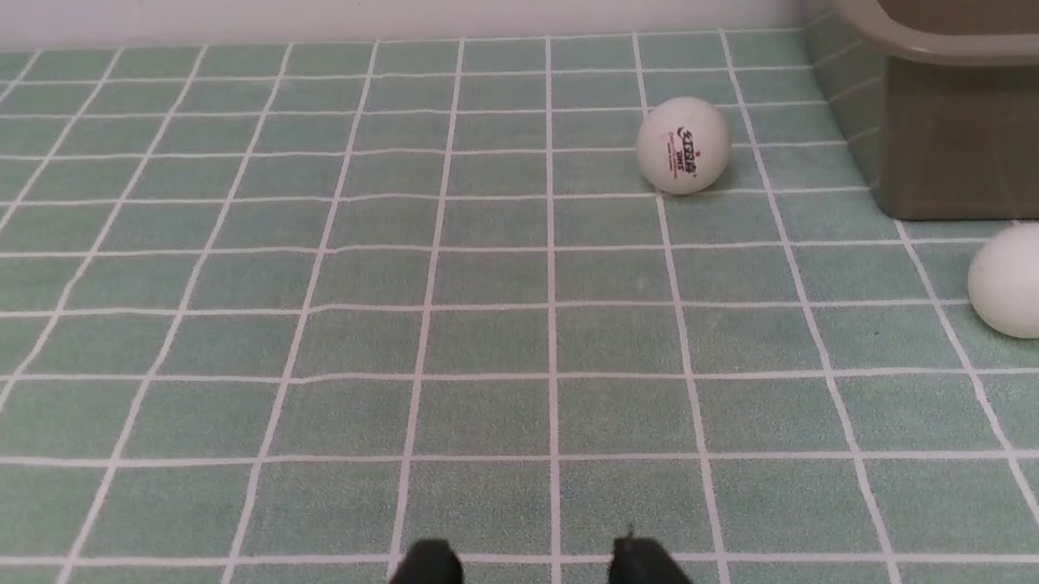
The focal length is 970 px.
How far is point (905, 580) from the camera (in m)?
0.278
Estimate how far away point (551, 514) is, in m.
0.299
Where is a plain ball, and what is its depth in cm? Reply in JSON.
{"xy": [1033, 280], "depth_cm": 33.0}
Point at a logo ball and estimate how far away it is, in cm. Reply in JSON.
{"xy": [684, 145], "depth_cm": 40.2}
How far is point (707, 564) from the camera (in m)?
0.284
